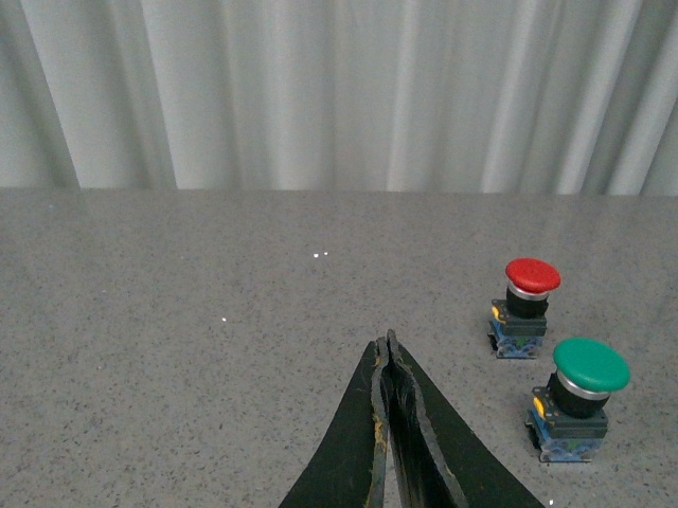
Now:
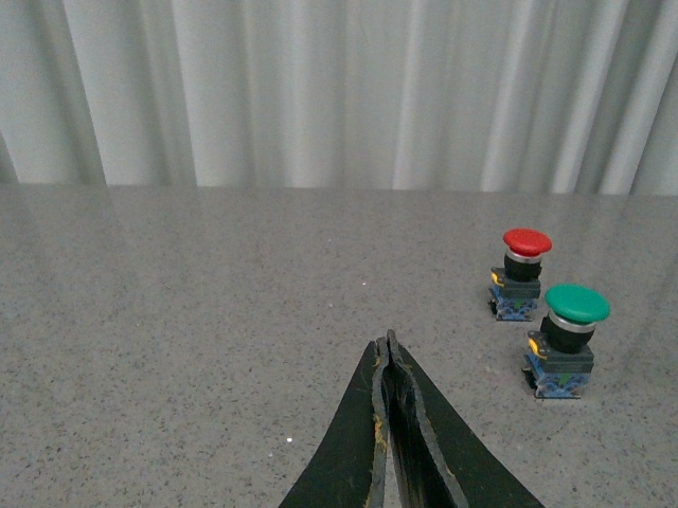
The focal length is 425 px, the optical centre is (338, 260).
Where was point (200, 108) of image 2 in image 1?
[177, 106]
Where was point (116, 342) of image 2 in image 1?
[73, 390]
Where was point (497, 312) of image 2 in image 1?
[497, 349]
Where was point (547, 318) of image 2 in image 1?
[555, 376]
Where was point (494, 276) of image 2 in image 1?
[495, 311]
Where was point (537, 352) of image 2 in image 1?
[543, 415]
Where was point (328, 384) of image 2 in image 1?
[307, 445]
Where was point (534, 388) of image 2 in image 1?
[538, 450]
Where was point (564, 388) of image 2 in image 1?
[572, 453]
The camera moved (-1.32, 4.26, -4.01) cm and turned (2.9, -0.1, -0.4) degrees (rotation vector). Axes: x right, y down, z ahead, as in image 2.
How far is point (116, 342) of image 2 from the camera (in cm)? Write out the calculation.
Match in image 1: (73, 390)
Lens distortion: small
Corrected for the turn = (73, 390) rotated by (-2.9, 0.1, 0.4) degrees = (69, 412)
Shift in y = 412 - 342 = 70 px
Pixels from centre = 412 - 260 = 152 px
Depth = (focal length * move down - pixels from centre * move ahead) / shift = (425 * 4.26 - 152 * (-4.01)) / 70 = (1810.5 - (-609.52)) / 70 = 2420.02 / 70 = 34.6 cm
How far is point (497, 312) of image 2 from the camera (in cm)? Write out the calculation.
Match in image 1: (497, 349)
Lens distortion: small
Corrected for the turn = (497, 349) rotated by (-2.9, 0.1, 0.4) degrees = (499, 373)
Shift in y = 373 - 312 = 61 px
Pixels from centre = 373 - 260 = 113 px
Depth = (focal length * move down - pixels from centre * move ahead) / shift = (425 * 4.26 - 113 * (-4.01)) / 61 = (1810.5 - (-453.13)) / 61 = 2263.63 / 61 = 37.1 cm
